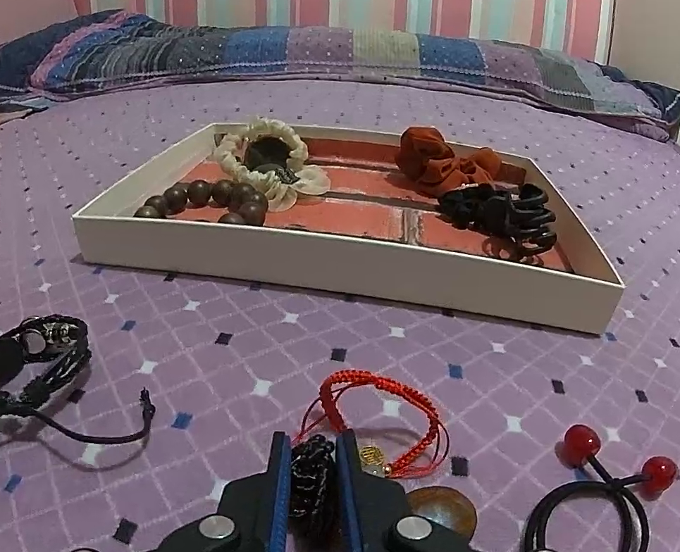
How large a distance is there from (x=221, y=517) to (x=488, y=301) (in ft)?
0.617

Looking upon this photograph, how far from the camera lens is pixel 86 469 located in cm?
12.6

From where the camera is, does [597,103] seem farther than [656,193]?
Yes

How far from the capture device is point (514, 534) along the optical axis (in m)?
0.119

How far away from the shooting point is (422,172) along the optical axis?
1.224ft

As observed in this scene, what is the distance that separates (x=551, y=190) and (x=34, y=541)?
0.408m

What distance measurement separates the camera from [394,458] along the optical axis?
0.478ft

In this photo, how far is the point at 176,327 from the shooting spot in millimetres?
203

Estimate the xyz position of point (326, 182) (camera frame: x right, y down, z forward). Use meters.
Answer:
(-0.010, -0.075, 0.343)

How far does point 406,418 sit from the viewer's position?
16.3 centimetres

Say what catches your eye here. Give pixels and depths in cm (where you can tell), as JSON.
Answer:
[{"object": "red cord bracelet", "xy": [379, 411]}, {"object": "black beaded bracelet", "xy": [312, 488]}, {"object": "brown pendant", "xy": [442, 510], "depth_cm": 11.6}]

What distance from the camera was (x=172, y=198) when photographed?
0.308 metres

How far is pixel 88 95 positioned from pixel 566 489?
1355mm

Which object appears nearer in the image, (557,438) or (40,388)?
(40,388)

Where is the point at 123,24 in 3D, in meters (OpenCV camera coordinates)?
(-0.794, -1.010, 1.331)

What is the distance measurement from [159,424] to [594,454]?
0.172 meters

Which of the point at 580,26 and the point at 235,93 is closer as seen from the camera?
the point at 235,93

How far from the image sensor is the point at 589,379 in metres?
0.190
